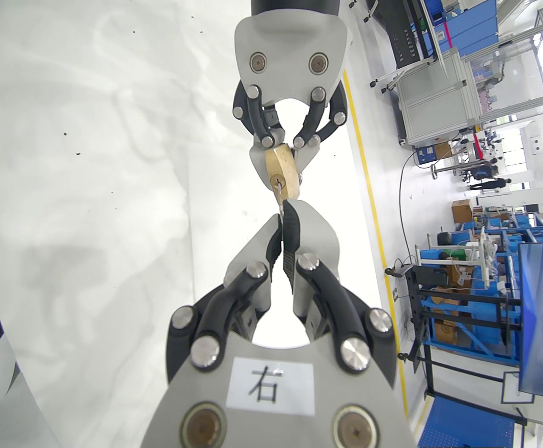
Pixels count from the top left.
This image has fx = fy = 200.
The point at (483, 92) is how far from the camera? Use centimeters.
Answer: The depth is 212.0 centimeters.
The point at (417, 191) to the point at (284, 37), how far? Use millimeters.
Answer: 3609 millimeters or so.
